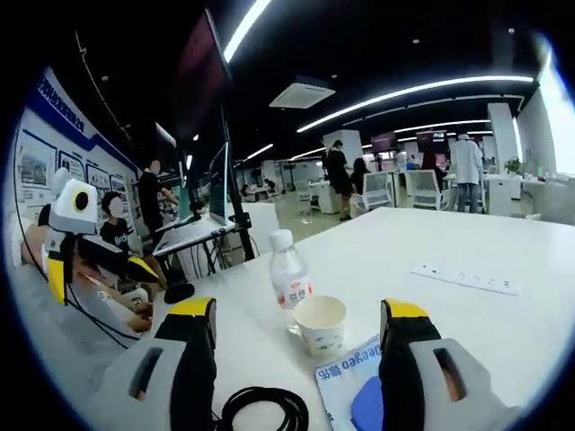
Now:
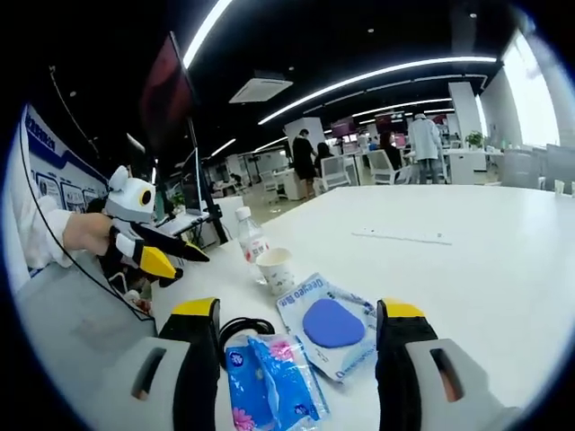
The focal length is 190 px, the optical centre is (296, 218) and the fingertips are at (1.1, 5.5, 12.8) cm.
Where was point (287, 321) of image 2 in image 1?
[329, 405]
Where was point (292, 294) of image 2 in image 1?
[339, 363]
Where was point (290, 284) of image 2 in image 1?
[337, 347]
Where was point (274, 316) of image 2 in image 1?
[310, 390]
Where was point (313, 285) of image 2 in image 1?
[369, 354]
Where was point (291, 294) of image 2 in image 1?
[337, 364]
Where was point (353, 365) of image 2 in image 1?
out of view
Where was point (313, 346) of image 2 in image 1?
out of view
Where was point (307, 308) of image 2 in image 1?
[359, 387]
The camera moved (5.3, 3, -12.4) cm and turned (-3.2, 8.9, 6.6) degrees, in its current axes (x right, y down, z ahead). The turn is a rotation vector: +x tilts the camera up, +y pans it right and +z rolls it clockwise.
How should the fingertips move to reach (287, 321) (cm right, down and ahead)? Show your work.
Match in image 1: (329, 405)
Lens distortion: too large to triangulate
Estimated depth ≈ 27.5 cm
Right of the camera ≈ -1.4 cm
Down from the camera ≈ 16.8 cm
From the fingertips = (right, down, depth) − fingertips = (-1.4, 16.8, 27.5) − (1.1, 5.5, 12.8) = (-2.5, 11.3, 14.7) cm
If I closed now, would that point be between the fingertips? no
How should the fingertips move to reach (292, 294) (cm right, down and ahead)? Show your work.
Match in image 1: (339, 363)
Lens distortion: too large to triangulate
Estimated depth ≈ 32.9 cm
Right of the camera ≈ -0.7 cm
Down from the camera ≈ 13.9 cm
From the fingertips = (right, down, depth) − fingertips = (-0.7, 13.9, 32.9) − (1.1, 5.5, 12.8) = (-1.8, 8.4, 20.1) cm
If I closed now, would that point be between the fingertips? no
